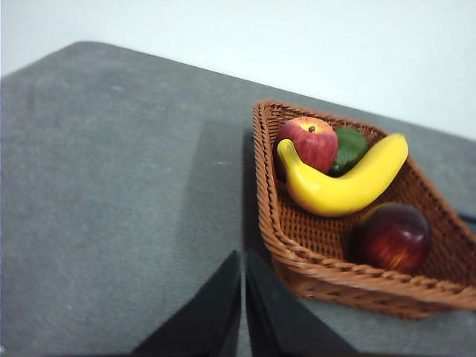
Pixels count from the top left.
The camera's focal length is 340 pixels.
Operator: How far does the arm still need to advance before the fingertips are even with the red apple? Use centimeters.
Robot: 23.0 centimeters
Operator: What lateral offset do the fingertips have to make up to be aligned with the red apple? Use centimeters.
Robot: 6.6 centimeters right
Operator: left or right to line up w/ the plum?
Robot: right
Operator: How far apart sideways are the gripper tips and the yellow banana, and in what direction? Use centimeters.
Robot: 9.5 centimeters right
Operator: Find: distance between gripper tips and the green fruit. Use centimeters.
Robot: 30.9 centimeters
Operator: How far forward along the approach axis does the yellow banana sit relative to the gripper's fingertips? Use centimeters.
Robot: 19.9 centimeters
